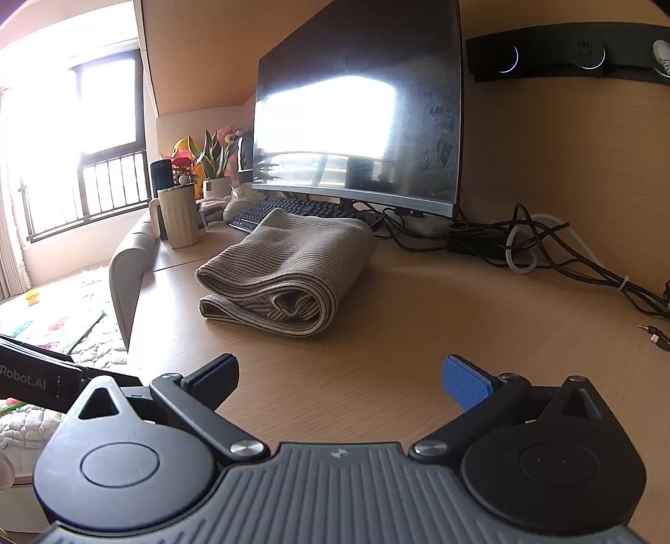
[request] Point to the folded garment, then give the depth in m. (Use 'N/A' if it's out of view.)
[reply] 288,268, 0.271 m
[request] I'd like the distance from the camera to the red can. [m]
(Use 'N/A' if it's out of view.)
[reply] N/A
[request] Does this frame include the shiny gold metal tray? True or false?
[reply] false
